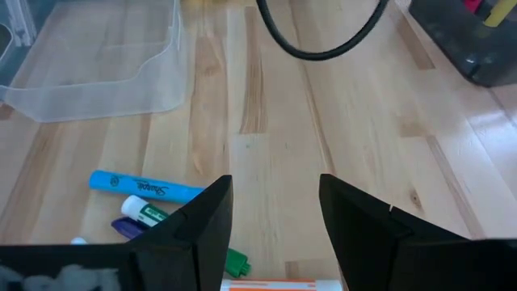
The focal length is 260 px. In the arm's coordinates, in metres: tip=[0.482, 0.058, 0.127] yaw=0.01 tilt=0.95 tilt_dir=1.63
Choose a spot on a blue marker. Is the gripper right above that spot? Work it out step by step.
Blue marker: pixel (145, 186)
Where the gripper would land: (280, 252)
Error right in the picture ≈ -0.118 m
Error up in the picture ≈ 0.052 m
Picture right, in the arm's axes = (cos(yaw), sin(yaw)) = (cos(0.01), sin(0.01)) = (1.000, 0.010)
Picture up, in the arm's axes = (-sin(yaw), cos(yaw)) = (-0.010, 1.000)
Move = error right * picture right + error up * picture up = -0.118 * (1.000, 0.010) + 0.052 * (-0.010, 1.000) = (-0.119, 0.051) m
Target = tip + move = (0.482, 0.058) + (-0.119, 0.051) = (0.363, 0.109) m
Distance to move = sqrt((-0.119)^2 + 0.051^2) = 0.129 m
Lined up (within 0.02 m)? 0.129 >= 0.02, so no
